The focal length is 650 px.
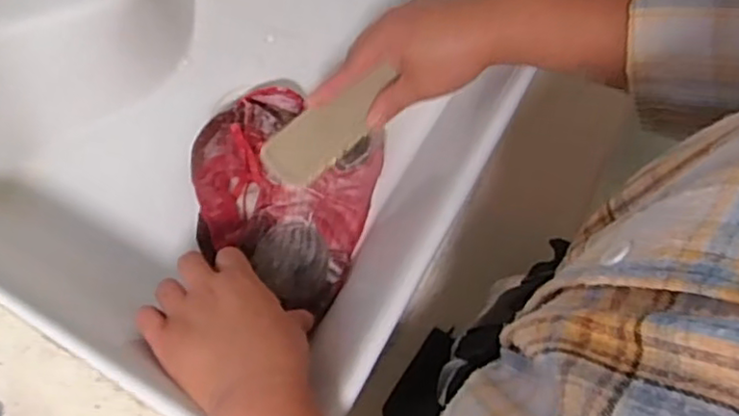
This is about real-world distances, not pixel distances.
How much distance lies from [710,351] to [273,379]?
0.202 metres

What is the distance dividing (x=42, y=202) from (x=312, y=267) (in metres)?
0.224

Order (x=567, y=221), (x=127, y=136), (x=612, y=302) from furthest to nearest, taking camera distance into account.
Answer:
(x=567, y=221)
(x=127, y=136)
(x=612, y=302)

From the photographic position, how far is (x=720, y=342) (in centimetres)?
19.0

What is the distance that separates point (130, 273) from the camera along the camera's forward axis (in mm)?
484

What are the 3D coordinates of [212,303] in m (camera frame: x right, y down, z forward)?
(-0.092, 0.056, 0.372)

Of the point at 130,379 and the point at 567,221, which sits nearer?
the point at 130,379

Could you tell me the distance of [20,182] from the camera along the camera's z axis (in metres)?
0.485

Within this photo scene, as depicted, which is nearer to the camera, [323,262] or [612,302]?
[612,302]

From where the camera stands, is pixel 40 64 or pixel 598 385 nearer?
pixel 598 385

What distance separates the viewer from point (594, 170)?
1.961 feet

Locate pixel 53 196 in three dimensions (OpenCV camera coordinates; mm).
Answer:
(-252, -9, 490)

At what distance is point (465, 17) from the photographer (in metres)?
0.439

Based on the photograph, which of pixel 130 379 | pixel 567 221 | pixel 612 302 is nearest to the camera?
pixel 612 302

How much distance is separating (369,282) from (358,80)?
0.146 m

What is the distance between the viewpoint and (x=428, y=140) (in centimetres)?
52.8

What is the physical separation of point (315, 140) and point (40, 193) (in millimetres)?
225

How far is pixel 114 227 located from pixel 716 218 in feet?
1.367

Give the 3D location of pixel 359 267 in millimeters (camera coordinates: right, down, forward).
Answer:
(-9, 44, 486)

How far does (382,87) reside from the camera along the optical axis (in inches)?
18.91

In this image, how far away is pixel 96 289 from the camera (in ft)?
1.525

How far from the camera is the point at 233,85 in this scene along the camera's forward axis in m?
0.573

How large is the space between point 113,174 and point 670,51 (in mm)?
400
